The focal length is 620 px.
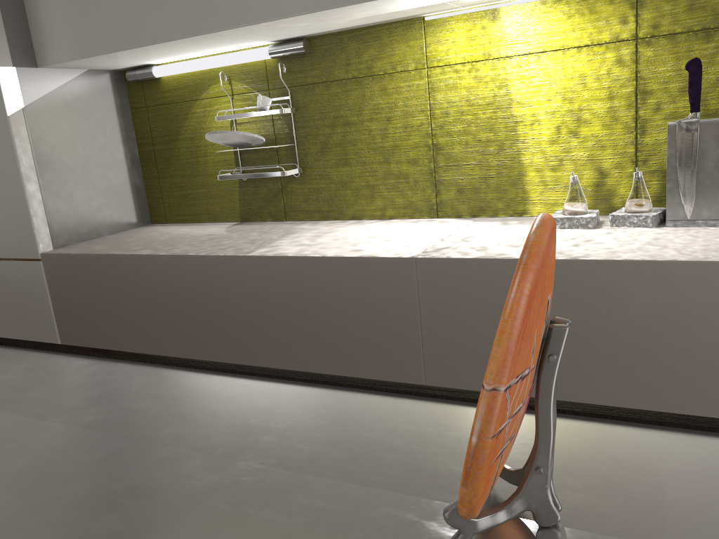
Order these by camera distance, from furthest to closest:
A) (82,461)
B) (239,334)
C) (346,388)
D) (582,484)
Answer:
1. (239,334)
2. (346,388)
3. (82,461)
4. (582,484)

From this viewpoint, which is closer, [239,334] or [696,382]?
[696,382]

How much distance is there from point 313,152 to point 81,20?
2.45 ft

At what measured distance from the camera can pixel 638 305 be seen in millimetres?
1152

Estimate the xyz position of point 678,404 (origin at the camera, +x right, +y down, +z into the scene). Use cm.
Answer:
(60, 25, 116)

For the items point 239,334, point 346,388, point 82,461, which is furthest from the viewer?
point 239,334

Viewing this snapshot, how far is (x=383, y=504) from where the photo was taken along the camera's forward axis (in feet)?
1.39

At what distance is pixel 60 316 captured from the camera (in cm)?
194

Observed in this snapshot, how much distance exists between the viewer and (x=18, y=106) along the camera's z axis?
183cm

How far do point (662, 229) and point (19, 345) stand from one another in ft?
4.10

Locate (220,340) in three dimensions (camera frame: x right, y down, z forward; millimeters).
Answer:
(-370, 188, 1655)

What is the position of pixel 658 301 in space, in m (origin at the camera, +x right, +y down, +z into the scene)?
(0.55, 0.06, 1.13)

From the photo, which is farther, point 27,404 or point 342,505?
point 27,404

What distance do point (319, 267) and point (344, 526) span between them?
107 centimetres

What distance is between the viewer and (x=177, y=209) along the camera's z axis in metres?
2.22

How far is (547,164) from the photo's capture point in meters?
1.61

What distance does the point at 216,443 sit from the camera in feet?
1.74

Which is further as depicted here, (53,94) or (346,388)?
(53,94)

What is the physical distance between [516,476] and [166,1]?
1.58 meters

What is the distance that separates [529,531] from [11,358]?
70cm

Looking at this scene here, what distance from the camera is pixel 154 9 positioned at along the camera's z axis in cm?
164

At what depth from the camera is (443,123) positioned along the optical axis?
171cm

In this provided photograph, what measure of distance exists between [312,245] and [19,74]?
41.5 inches
